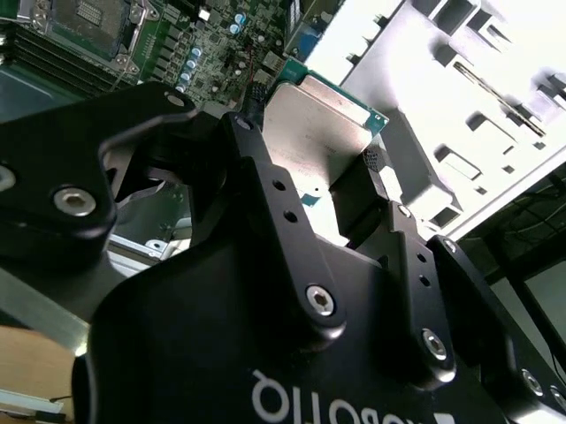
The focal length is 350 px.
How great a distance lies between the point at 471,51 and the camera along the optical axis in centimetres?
32.9

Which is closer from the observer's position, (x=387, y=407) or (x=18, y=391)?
(x=387, y=407)

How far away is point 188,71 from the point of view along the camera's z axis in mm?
334

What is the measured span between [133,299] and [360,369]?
1.82 inches

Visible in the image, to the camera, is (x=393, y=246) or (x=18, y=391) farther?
(x=18, y=391)

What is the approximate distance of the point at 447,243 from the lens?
0.122 m

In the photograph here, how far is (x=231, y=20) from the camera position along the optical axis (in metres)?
0.305

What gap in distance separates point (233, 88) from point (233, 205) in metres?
0.282

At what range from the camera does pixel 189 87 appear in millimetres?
346

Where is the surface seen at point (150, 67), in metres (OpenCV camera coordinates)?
(-0.124, -0.136, 0.331)

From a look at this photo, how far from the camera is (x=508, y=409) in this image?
0.088m

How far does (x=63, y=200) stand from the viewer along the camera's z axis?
0.063 meters

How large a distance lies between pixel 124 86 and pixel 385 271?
335 mm

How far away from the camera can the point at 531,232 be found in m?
1.638

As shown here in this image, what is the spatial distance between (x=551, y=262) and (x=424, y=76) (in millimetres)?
1361

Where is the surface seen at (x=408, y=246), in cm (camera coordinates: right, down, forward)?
(3.8, 1.1, 10.5)

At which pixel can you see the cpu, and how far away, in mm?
[324,123], 149 mm

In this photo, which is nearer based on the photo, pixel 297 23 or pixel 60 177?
pixel 60 177
